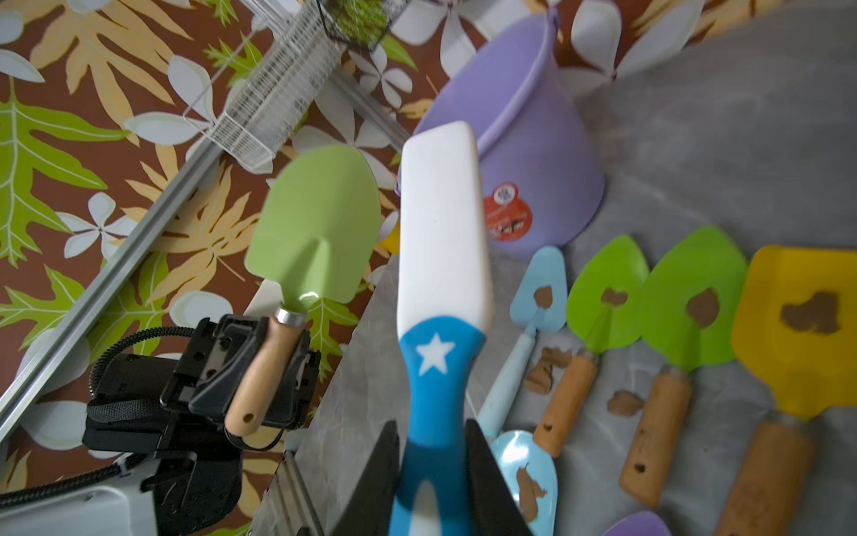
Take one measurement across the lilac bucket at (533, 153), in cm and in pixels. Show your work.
Actual size ≈ 23.5 cm
Opposite edges: (475, 56), (590, 220)
Size in pixels = √((590 − 475)² + (220 − 56)²) = 200 px
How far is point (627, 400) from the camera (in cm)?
24.1
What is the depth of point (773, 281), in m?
0.201
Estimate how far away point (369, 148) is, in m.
0.759
